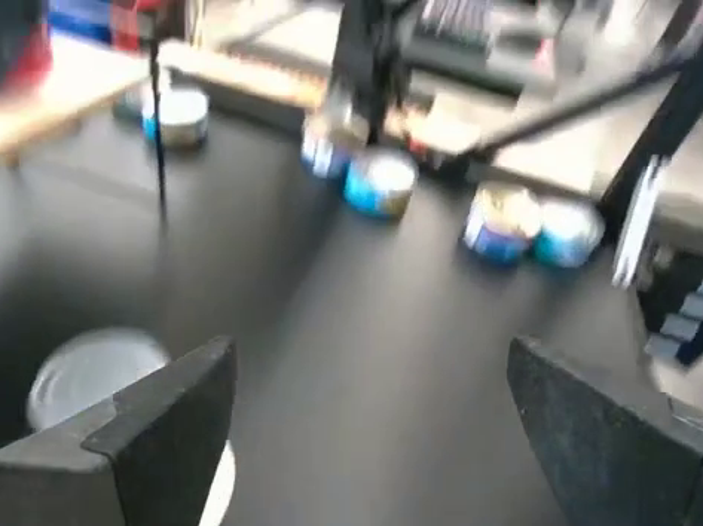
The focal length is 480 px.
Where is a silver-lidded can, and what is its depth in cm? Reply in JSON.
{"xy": [95, 378], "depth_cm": 32.3}
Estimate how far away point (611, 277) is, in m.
0.586
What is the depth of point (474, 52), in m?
0.966
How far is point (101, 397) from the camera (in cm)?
31.4
